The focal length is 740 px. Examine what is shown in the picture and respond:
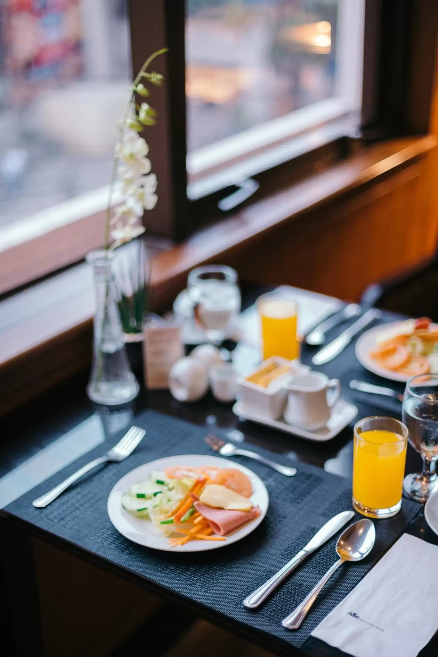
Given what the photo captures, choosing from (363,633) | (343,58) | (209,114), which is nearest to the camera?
(363,633)

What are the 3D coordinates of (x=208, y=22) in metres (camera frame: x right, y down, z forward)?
(-0.03, -0.97, 2.34)

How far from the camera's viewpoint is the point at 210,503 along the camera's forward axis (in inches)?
42.6

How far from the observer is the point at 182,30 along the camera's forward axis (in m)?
1.87

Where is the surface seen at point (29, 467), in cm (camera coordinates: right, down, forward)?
(-32, 23, 124)

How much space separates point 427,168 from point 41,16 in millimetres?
2121

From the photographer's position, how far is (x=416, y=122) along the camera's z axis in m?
3.34

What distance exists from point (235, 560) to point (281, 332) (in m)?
0.61

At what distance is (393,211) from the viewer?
3146 mm

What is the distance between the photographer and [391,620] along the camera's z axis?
35.8 inches

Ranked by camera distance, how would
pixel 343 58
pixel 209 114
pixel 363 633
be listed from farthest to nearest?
pixel 343 58 → pixel 209 114 → pixel 363 633

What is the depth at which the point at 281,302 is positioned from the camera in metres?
1.61

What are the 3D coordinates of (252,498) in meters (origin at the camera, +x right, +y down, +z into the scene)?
(0.05, 0.26, 1.12)

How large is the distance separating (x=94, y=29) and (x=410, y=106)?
5.92ft

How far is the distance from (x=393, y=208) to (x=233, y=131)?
0.86 m

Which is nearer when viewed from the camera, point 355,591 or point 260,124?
point 355,591

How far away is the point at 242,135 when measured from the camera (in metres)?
2.72

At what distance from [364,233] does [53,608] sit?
1944 millimetres

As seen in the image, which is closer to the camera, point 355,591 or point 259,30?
point 355,591

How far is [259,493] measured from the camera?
1.13 meters

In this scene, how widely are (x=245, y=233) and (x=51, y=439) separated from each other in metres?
1.00

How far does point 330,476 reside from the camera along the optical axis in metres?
1.19

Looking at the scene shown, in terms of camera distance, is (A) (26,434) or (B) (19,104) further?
(B) (19,104)
